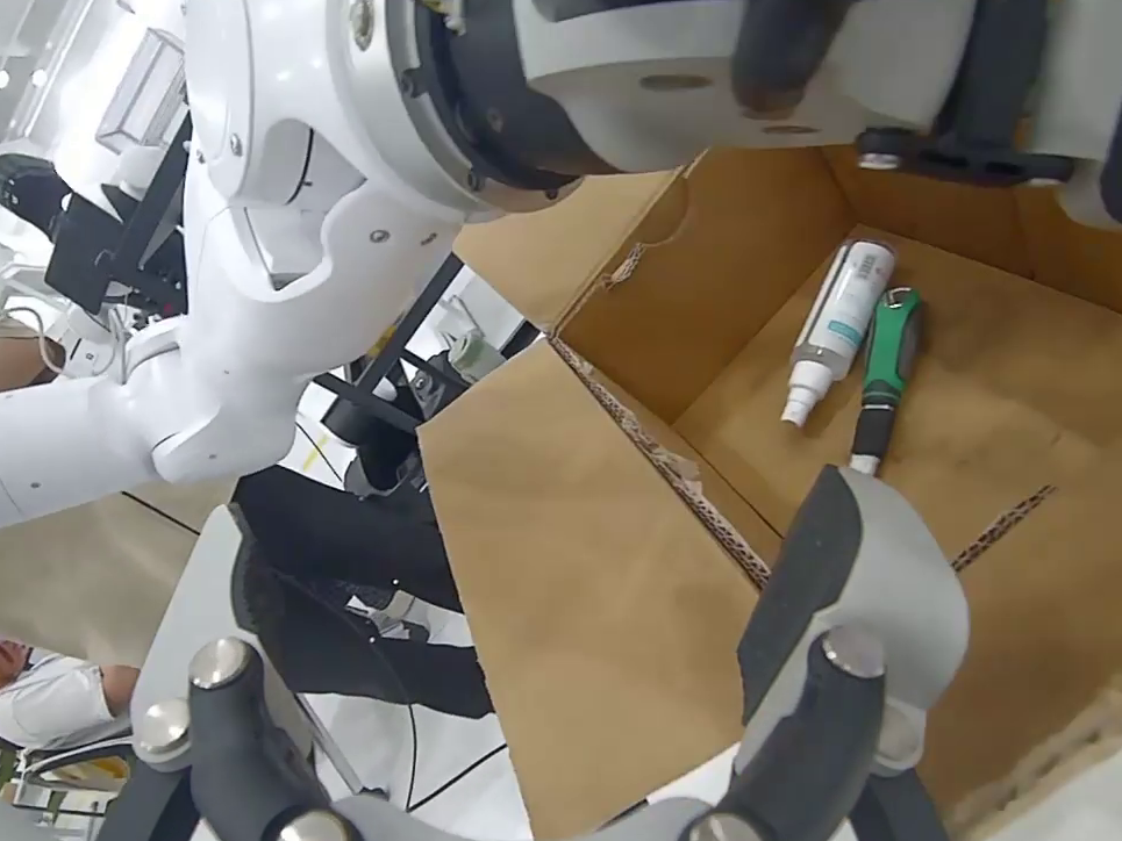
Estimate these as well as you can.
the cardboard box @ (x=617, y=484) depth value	28.8 centimeters.
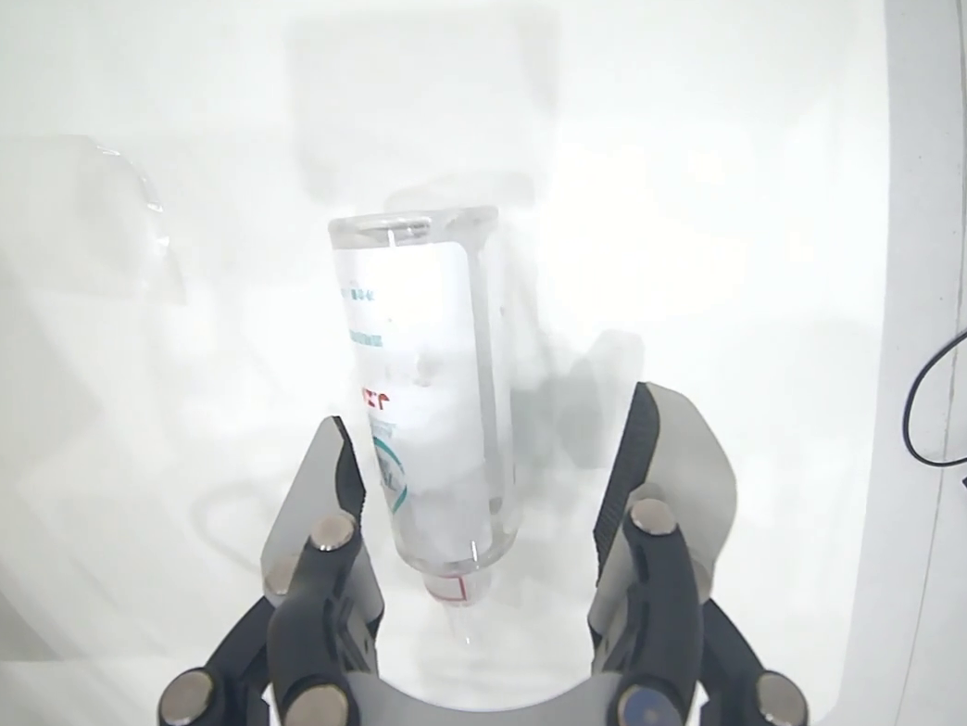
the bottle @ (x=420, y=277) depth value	9.0 centimeters.
